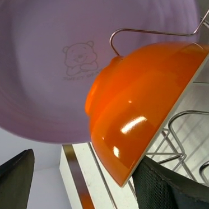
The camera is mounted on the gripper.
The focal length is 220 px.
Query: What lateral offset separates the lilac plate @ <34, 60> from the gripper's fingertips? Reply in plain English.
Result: 3.9 centimeters to the left, approximately.
